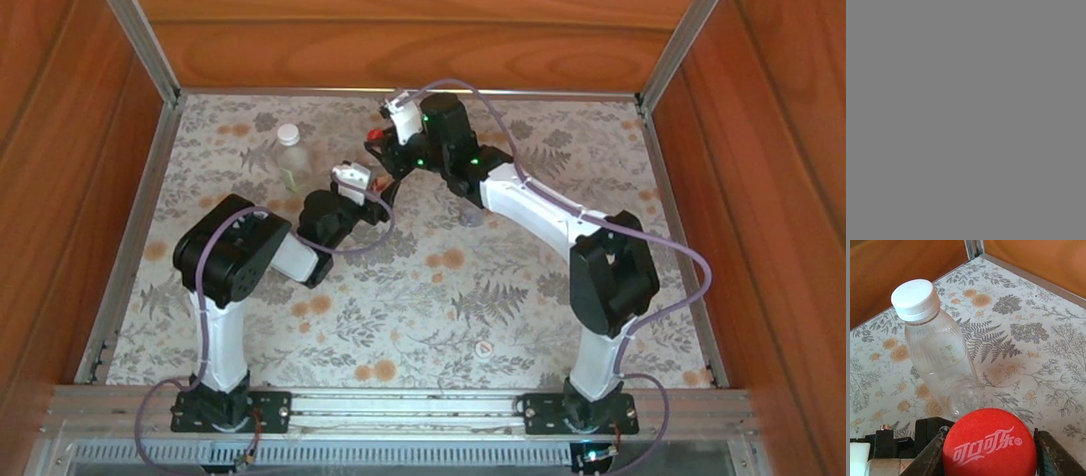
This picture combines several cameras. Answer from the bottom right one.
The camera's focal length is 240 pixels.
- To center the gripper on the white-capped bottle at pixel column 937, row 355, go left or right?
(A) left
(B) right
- (A) left
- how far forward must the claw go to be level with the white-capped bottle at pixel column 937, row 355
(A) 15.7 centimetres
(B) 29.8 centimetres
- (A) 15.7 centimetres
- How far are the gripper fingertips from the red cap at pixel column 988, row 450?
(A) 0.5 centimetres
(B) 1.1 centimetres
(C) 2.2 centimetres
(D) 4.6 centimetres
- (C) 2.2 centimetres
